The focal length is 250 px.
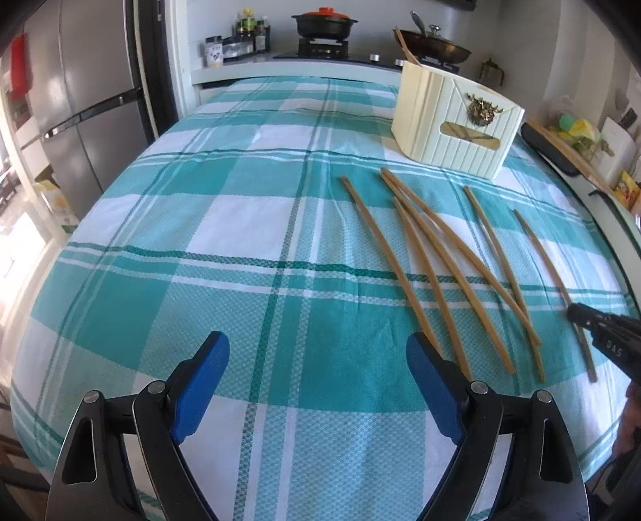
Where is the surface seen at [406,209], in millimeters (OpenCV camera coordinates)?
(82, -48, 228)

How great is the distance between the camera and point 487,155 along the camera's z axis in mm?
270

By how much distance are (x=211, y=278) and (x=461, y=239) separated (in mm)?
204

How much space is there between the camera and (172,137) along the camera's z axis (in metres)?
0.324

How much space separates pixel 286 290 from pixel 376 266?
68 mm

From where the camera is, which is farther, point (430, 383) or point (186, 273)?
point (186, 273)

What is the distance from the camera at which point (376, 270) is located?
181mm

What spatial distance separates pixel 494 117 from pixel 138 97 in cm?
94.8

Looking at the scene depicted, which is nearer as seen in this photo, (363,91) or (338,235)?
(338,235)

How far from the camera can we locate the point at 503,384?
0.409ft

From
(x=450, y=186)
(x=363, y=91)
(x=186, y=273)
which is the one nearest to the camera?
(x=186, y=273)

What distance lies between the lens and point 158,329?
0.138 m

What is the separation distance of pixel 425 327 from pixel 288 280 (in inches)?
3.83

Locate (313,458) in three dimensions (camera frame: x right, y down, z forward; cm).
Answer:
(-0.3, 10.0, 10.0)

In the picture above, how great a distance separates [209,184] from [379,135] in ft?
0.822

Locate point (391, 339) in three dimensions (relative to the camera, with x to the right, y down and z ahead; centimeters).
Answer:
(4.4, 4.8, 14.7)

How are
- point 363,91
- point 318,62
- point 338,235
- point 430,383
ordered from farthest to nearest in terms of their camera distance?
point 318,62, point 363,91, point 338,235, point 430,383

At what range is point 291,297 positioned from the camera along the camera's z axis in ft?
0.533

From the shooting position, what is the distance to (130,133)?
64.5 cm

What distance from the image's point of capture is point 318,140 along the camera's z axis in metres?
0.310

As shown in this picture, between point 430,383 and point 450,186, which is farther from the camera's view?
point 450,186

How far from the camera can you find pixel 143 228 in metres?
0.196
